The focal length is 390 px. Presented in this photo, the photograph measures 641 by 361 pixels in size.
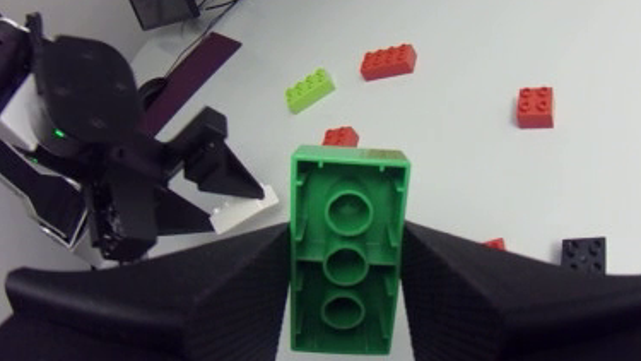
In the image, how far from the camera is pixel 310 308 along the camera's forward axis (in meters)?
0.118

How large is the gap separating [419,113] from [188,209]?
247mm

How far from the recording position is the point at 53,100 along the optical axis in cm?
17.0

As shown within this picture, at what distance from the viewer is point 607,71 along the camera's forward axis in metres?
0.275

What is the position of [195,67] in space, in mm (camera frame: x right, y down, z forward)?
(-295, -255, 850)

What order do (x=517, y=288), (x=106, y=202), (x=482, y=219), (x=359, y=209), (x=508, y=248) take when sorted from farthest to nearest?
(x=482, y=219), (x=508, y=248), (x=106, y=202), (x=359, y=209), (x=517, y=288)

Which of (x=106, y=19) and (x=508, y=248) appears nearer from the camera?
(x=508, y=248)

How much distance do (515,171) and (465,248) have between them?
24.6 centimetres

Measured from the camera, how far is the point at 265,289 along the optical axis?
83 mm

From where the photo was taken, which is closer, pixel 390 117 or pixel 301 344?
pixel 301 344

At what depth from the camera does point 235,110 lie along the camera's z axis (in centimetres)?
61.4

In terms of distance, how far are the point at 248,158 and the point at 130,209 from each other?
281mm

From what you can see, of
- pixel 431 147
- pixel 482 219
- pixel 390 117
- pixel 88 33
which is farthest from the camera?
pixel 88 33

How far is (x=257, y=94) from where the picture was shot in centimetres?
59.8

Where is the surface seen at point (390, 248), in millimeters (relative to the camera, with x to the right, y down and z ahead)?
(20, 20, 108)

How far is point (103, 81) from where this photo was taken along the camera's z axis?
0.190m

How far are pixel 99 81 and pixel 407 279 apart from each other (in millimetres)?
189

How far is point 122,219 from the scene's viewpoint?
0.228 meters

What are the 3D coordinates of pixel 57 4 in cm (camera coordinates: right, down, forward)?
(-186.3, -112.6, 203.7)

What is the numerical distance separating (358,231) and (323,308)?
27 mm

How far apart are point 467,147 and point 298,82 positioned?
0.257 meters

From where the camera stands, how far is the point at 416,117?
0.384 metres

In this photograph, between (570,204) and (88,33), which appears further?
(88,33)
